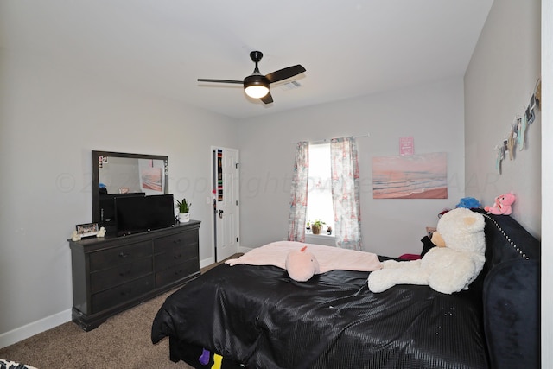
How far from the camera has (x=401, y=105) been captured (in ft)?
11.8

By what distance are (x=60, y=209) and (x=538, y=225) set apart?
391 cm

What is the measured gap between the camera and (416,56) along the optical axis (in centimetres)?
267

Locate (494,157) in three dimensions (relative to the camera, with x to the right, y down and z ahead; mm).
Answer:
(1695, -208, 1951)

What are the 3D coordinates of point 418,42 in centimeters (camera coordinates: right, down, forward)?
(136, -135, 240)

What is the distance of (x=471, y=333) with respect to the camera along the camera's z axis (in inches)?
48.1

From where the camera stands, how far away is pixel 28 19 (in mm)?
1958

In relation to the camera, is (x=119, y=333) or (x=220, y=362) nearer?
(x=220, y=362)

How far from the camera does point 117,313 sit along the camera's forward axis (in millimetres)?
2799

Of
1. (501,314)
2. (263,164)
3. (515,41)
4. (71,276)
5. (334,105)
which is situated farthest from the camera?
(263,164)

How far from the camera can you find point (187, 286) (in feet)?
6.64

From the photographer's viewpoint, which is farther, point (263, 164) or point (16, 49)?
point (263, 164)

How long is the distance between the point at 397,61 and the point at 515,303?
260 cm

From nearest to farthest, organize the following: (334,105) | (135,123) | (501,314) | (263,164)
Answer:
1. (501,314)
2. (135,123)
3. (334,105)
4. (263,164)

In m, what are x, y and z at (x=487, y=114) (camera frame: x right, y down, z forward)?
(1.79, -0.59, 2.12)

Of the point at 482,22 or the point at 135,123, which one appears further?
the point at 135,123

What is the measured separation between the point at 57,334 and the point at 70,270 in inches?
24.6

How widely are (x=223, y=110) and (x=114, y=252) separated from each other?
9.33 ft

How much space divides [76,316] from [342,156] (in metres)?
3.92

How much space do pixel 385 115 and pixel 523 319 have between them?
3237 mm

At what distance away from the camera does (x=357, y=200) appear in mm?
3861

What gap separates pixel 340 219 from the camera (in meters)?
4.01

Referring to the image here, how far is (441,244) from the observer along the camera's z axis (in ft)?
5.86
